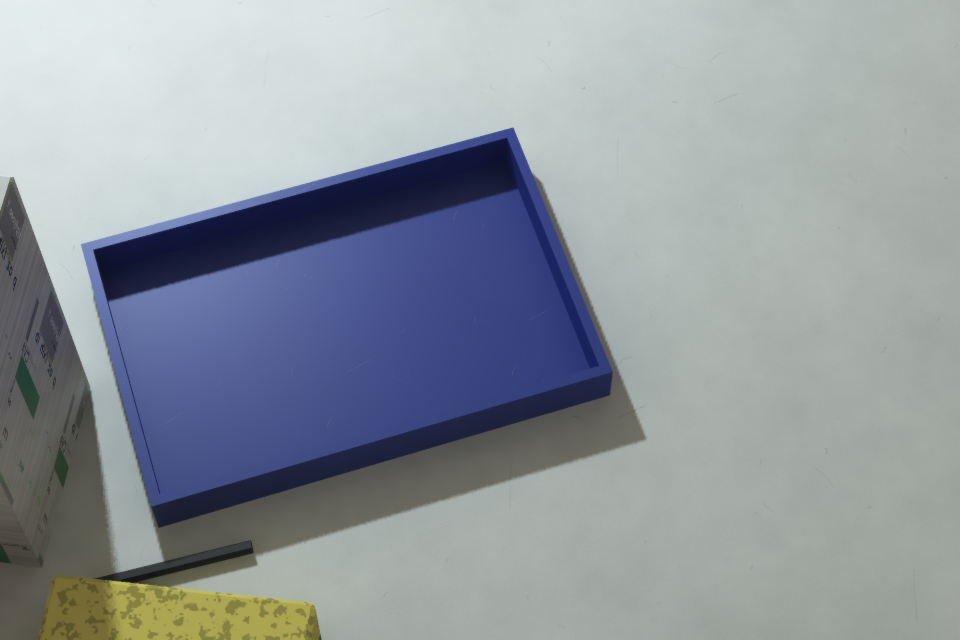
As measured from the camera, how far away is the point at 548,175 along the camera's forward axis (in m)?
0.95

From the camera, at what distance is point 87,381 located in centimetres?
88.4

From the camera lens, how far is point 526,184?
3.011 ft

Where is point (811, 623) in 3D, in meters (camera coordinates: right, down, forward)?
(0.138, 0.126, 0.837)

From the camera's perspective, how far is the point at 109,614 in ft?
2.63

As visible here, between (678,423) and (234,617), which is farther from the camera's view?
(678,423)

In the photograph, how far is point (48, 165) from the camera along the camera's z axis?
0.95 metres

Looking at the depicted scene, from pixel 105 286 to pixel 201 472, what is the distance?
0.346 ft

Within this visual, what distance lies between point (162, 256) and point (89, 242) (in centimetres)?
3.6

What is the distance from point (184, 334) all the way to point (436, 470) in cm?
13.1

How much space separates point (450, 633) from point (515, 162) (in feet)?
0.74

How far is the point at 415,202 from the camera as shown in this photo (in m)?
0.94

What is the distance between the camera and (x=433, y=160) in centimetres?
92.7

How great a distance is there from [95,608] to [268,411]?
0.12m

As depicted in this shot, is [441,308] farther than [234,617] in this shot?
Yes

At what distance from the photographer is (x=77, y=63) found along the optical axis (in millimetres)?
979

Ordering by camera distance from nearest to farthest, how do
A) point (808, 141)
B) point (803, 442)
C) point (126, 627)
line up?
point (126, 627) < point (803, 442) < point (808, 141)

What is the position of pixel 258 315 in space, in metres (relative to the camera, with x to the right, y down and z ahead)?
(-0.100, -0.002, 0.906)

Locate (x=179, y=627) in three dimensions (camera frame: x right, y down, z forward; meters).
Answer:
(-0.119, 0.122, 0.798)

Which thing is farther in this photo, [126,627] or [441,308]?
[441,308]

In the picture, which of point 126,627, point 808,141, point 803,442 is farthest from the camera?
point 808,141

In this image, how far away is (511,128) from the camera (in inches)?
36.73

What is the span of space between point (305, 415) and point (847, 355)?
24.3 cm
